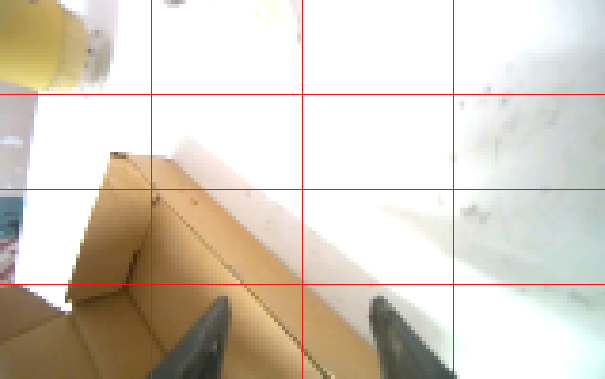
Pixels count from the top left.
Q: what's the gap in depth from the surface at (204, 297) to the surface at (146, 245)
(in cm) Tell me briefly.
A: The surface at (146, 245) is farther by 4.1 centimetres.
